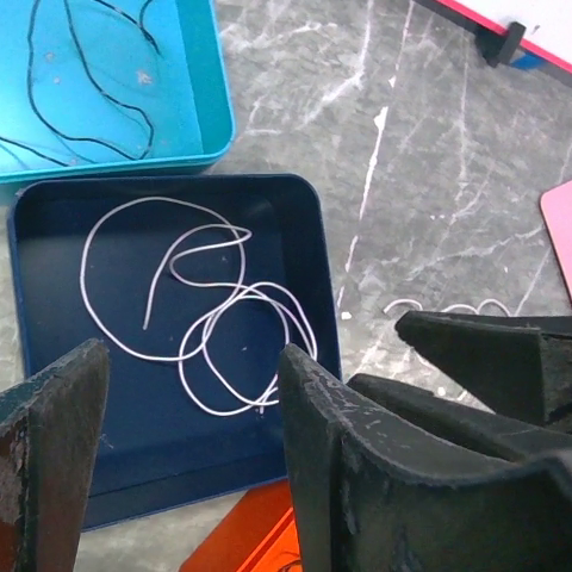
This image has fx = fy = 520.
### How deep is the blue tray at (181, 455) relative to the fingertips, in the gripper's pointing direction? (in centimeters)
4.7 centimeters

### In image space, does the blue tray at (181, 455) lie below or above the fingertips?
below

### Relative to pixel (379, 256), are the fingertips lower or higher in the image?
lower

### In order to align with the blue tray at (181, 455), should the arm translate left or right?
left

